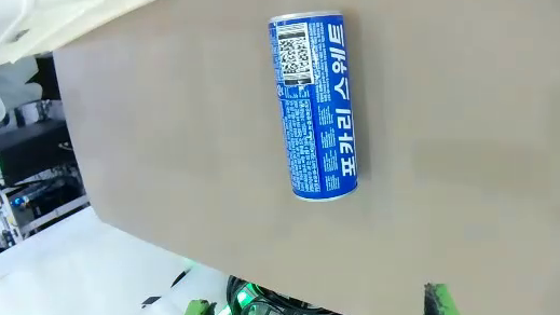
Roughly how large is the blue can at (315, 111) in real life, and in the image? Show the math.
Actual size: about 12.4 cm
Endpoints: (305, 13), (324, 200)
Size in the image = sqrt((324 - 305)^2 + (200 - 13)^2) = 188 px
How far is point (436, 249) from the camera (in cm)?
28.7
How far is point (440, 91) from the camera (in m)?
0.24
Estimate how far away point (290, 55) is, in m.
0.23
